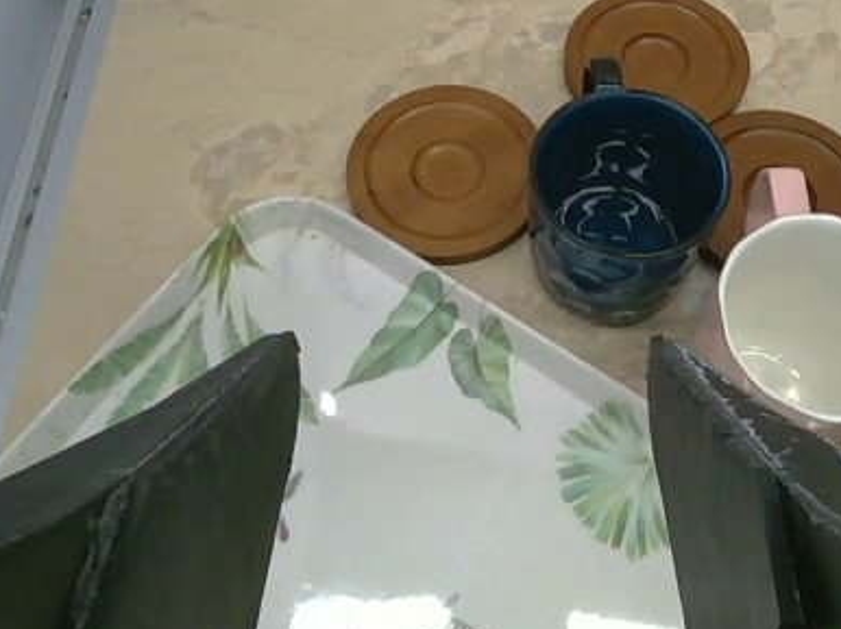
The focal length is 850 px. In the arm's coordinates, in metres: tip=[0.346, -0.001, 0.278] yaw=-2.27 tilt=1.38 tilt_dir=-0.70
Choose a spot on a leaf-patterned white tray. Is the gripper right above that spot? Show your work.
Leaf-patterned white tray: pixel (471, 566)
Spot straight below the gripper: (497, 573)
Gap right in the picture ≈ -0.011 m
Gap up in the picture ≈ 0.002 m
Picture right, in the arm's axes = (cos(yaw), sin(yaw)) = (cos(-2.27), sin(-2.27)) = (-0.644, -0.765)
Picture up, in the arm's axes = (-sin(yaw), cos(yaw)) = (0.765, -0.644)
Move = gap right × picture right + gap up × picture up = -0.011 × (-0.644, -0.765) + 0.002 × (0.765, -0.644) = (0.009, 0.007) m
Target = tip + move = (0.346, -0.001) + (0.009, 0.007) = (0.355, 0.006) m
Distance to move = √(0.009² + 0.007²) = 0.011 m
Lined up (within 0.02 m)? 0.011 < 0.02, so yes
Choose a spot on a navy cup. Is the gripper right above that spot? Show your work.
Navy cup: pixel (626, 168)
Spot straight below the gripper: (497, 573)
Gap right in the picture ≈ 0.064 m
Gap up in the picture ≈ 0.182 m
Picture right, in the arm's axes = (cos(yaw), sin(yaw)) = (cos(-2.27), sin(-2.27)) = (-0.644, -0.765)
Picture up, in the arm's axes = (-sin(yaw), cos(yaw)) = (0.765, -0.644)
Move = gap right × picture right + gap up × picture up = 0.064 × (-0.644, -0.765) + 0.182 × (0.765, -0.644) = (0.098, -0.166) m
Target = tip + move = (0.346, -0.001) + (0.098, -0.166) = (0.444, -0.167) m
Distance to move = √(0.098² + (-0.166)²) = 0.193 m
Lined up (within 0.02 m)? 0.193 ≥ 0.02, so no
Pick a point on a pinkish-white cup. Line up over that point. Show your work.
Pinkish-white cup: pixel (820, 325)
Spot straight below the gripper: (497, 573)
Gap right in the picture ≈ 0.135 m
Gap up in the picture ≈ 0.086 m
Picture right, in the arm's axes = (cos(yaw), sin(yaw)) = (cos(-2.27), sin(-2.27)) = (-0.644, -0.765)
Picture up, in the arm's axes = (-sin(yaw), cos(yaw)) = (0.765, -0.644)
Move = gap right × picture right + gap up × picture up = 0.135 × (-0.644, -0.765) + 0.086 × (0.765, -0.644) = (-0.021, -0.159) m
Target = tip + move = (0.346, -0.001) + (-0.021, -0.159) = (0.325, -0.160) m
Distance to move = √((-0.021)² + (-0.159)²) = 0.160 m
Lined up before the move (within 0.02 m)? 0.160 ≥ 0.02, so no
